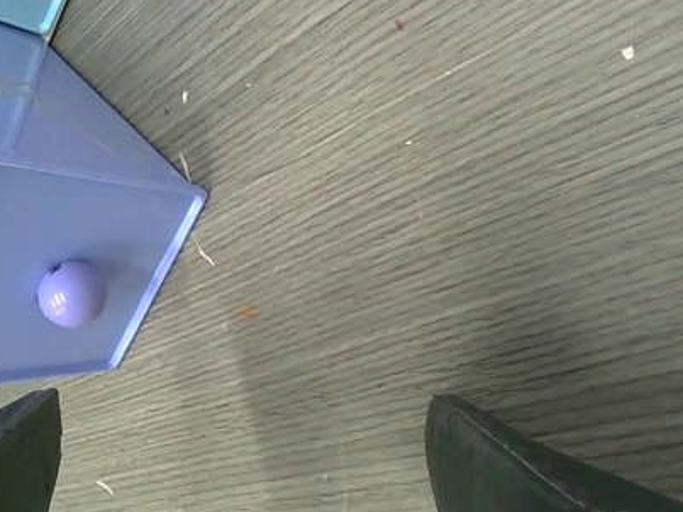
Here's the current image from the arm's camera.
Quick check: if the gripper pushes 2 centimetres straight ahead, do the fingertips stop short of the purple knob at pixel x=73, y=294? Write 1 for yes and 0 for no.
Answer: 1
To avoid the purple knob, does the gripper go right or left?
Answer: right
